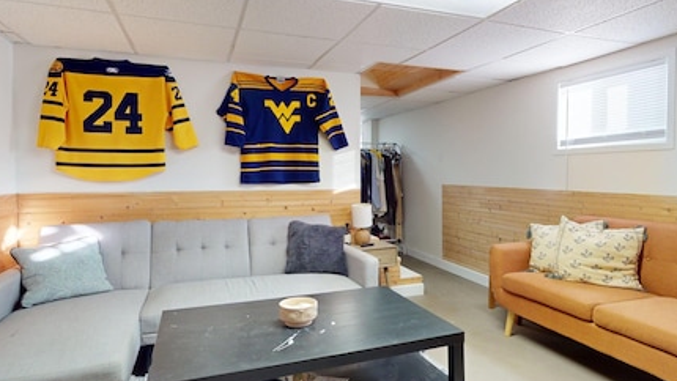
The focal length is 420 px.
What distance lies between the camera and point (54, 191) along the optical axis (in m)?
3.17

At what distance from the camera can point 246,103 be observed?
3.48m

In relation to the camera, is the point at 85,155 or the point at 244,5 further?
the point at 85,155

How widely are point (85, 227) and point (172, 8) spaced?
5.32 ft

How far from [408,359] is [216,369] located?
1.01 m

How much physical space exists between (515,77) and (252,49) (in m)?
2.48

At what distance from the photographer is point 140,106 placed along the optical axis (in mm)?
3219

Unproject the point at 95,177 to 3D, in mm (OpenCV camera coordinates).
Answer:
(-1790, -104, 3189)

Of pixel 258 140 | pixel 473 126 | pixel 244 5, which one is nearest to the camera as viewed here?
pixel 244 5

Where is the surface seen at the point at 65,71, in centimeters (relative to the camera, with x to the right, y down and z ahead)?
(-194, -85, 307)

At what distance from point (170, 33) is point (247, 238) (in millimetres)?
1515

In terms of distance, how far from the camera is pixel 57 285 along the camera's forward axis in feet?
8.19

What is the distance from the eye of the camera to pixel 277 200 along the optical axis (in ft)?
12.0

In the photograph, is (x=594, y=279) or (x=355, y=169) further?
(x=355, y=169)

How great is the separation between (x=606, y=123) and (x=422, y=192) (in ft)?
8.97

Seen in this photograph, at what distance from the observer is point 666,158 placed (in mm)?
2698

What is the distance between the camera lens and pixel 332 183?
3.82 meters

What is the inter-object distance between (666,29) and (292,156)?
2814 millimetres

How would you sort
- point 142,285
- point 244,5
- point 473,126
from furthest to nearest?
point 473,126, point 142,285, point 244,5

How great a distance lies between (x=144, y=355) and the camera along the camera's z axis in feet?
8.28

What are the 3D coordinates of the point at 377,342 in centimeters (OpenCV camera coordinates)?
(16, 63, 174)

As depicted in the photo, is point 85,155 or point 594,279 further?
point 85,155

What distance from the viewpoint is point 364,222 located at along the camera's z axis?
369 centimetres
